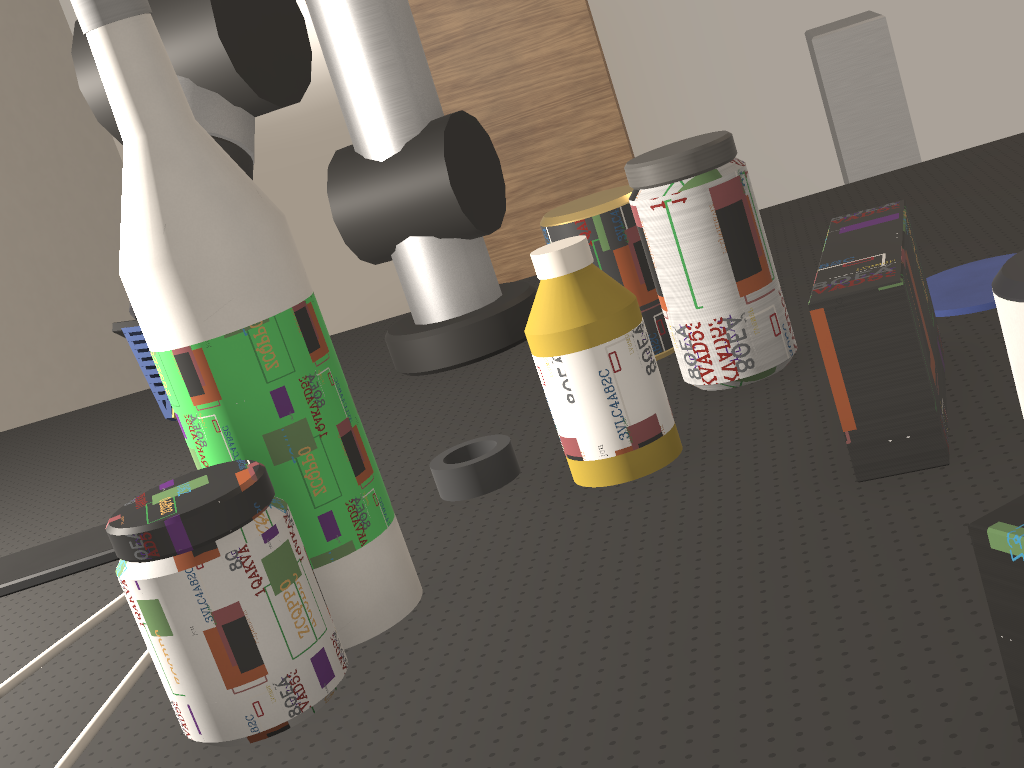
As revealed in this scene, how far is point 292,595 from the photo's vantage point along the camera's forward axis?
1.792ft

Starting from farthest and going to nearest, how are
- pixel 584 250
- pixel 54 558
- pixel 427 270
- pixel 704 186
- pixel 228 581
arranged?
pixel 427 270 → pixel 54 558 → pixel 704 186 → pixel 584 250 → pixel 228 581

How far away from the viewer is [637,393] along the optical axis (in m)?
0.693

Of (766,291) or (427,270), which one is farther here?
(427,270)

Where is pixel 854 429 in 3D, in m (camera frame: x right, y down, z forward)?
(0.148, 0.020, 0.595)

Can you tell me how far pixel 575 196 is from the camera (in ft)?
6.863

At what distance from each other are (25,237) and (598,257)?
4530mm

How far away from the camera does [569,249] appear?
687 millimetres

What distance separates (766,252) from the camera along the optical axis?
2.581 ft

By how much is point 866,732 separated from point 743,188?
41.7cm

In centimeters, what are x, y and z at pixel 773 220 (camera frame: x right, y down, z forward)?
(23.6, -14.8, 124.1)

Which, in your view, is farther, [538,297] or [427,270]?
[427,270]

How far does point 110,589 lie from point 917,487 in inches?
18.74

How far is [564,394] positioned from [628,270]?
0.213 meters

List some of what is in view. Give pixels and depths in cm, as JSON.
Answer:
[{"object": "box", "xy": [881, 343], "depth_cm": 58.0}]

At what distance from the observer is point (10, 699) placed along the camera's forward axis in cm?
68.7

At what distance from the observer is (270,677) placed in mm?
539

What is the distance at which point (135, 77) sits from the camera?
57.1cm
